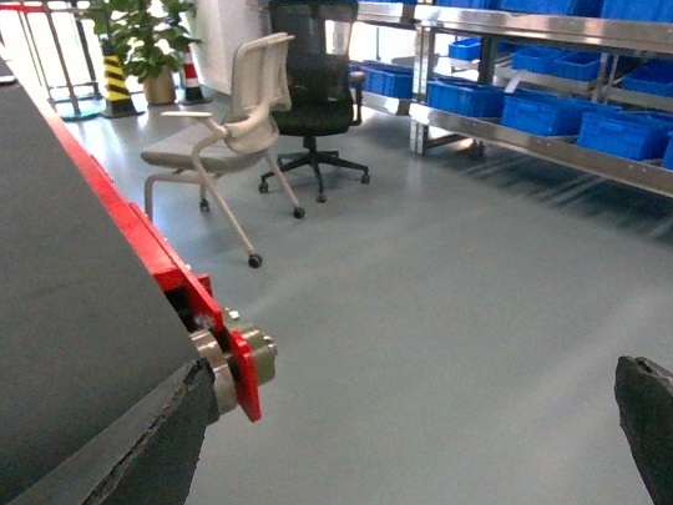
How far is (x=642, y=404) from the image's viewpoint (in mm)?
88

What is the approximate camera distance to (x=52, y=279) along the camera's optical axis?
1.824 feet

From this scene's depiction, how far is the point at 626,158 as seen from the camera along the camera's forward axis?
216.6 centimetres

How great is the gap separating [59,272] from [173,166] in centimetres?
157.6

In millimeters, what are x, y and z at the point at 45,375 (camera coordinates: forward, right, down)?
(426, -240, 103)

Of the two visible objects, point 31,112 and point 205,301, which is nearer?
point 205,301

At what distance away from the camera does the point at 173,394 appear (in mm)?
87

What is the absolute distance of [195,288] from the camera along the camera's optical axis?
0.543 m

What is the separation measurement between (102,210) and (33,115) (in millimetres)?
627

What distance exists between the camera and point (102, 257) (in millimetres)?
600

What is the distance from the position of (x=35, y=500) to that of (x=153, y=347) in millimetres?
416

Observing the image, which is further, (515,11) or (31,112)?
(515,11)

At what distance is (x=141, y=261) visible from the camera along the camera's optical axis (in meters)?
0.588

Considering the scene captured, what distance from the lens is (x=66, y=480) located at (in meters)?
0.069

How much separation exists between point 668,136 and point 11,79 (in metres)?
2.563

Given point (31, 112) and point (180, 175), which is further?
point (180, 175)

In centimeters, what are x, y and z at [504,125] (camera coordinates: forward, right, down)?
(265.3, 89.6, -68.0)
